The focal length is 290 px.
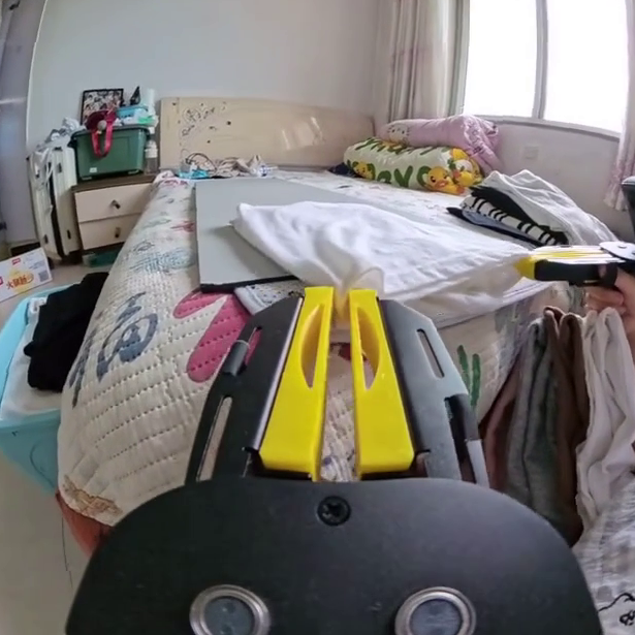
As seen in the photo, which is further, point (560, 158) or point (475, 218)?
point (560, 158)

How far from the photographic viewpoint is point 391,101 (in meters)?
3.016

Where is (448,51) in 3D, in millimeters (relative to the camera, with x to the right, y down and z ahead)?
(1525, -3133, 2265)

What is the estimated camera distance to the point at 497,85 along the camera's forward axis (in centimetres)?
214.0

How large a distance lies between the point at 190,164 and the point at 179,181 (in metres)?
0.480

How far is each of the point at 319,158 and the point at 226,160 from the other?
1358 millimetres

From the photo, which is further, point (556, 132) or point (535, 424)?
point (556, 132)

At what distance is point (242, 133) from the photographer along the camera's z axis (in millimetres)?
2905

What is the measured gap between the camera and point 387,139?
267.7 centimetres

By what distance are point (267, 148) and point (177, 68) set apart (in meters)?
1.504

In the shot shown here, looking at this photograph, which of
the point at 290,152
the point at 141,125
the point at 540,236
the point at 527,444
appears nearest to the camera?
the point at 527,444

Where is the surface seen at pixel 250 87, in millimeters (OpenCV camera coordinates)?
(-862, -2700, 2717)

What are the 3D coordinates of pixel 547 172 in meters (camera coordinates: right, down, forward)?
(2.087, -1.263, 1.883)

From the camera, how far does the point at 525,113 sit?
2009mm

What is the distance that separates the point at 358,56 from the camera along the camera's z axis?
2948mm

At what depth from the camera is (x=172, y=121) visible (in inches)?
99.70

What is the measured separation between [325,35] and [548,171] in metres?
3.240

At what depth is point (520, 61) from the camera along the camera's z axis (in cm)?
176.5

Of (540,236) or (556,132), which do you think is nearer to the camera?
(540,236)

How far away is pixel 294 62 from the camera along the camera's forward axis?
273.5 cm

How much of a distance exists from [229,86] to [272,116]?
2.123ft

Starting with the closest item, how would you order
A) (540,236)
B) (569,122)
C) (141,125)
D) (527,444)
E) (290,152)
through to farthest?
(527,444)
(540,236)
(569,122)
(141,125)
(290,152)

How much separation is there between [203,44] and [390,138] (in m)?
2.500
